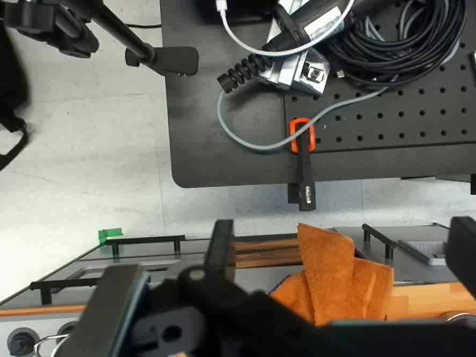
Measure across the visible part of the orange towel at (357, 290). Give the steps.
Physical size: about 16.3 cm
Edges: (303, 269), (392, 304)
Size in the image = sqrt((392 - 303)^2 + (304 - 269)^2) = 96 px
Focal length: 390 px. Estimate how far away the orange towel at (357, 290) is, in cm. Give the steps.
Distance = focal length * physical size / size in the image = 390 * 16.3 / 96 = 66.2 cm
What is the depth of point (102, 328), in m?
0.089
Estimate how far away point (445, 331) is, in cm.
9.8
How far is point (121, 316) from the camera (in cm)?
9.4
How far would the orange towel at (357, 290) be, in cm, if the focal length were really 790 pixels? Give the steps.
Distance = focal length * physical size / size in the image = 790 * 16.3 / 96 = 134.1 cm
